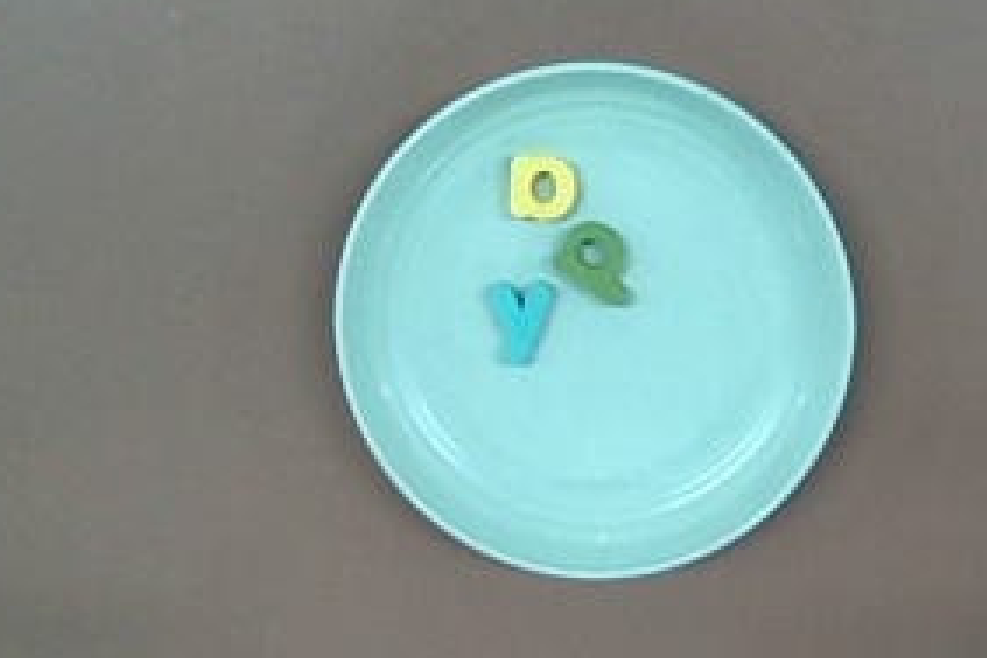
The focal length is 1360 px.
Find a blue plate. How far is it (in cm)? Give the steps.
Pixel: (572, 432)
Endpoints: (337, 320), (852, 320)
Apparent size = 852 - 337 = 515 px
Physical size ~ 19.8 cm
Depth = focal length * physical size / apparent size = 1360 * 19.8 / 515 = 52.3 cm
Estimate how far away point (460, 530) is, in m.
0.55
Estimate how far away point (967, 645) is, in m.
0.58
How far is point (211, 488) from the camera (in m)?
0.56
